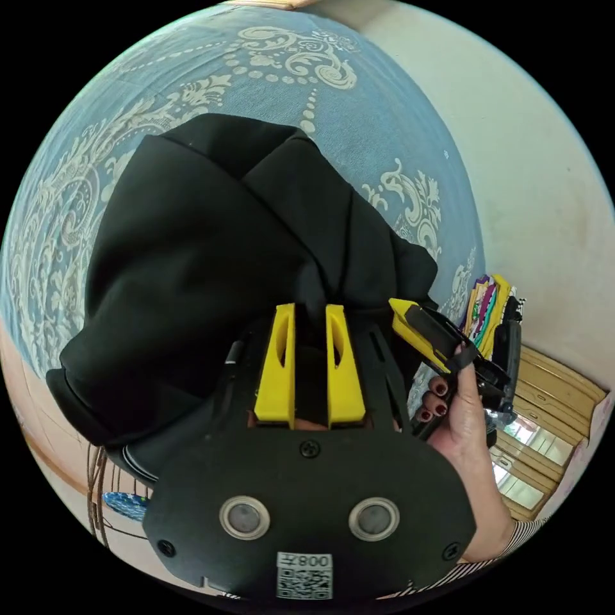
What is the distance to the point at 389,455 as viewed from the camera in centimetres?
4.4

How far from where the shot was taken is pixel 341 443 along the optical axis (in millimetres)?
49

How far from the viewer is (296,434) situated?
52 mm

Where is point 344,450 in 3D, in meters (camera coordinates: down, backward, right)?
(0.044, -0.047, 0.010)

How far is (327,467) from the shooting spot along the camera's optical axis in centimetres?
4.3

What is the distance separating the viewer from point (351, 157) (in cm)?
16.6

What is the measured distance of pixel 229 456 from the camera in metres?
0.044

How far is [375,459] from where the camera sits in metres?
0.044

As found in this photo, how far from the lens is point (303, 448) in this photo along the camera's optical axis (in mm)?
48

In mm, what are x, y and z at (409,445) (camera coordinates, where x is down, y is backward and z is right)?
(45, -46, 33)

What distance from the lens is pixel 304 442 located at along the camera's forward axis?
1.94 inches

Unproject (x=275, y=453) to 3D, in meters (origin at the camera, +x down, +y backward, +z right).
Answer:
(0.044, -0.046, -0.011)

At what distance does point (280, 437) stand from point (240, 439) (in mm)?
14
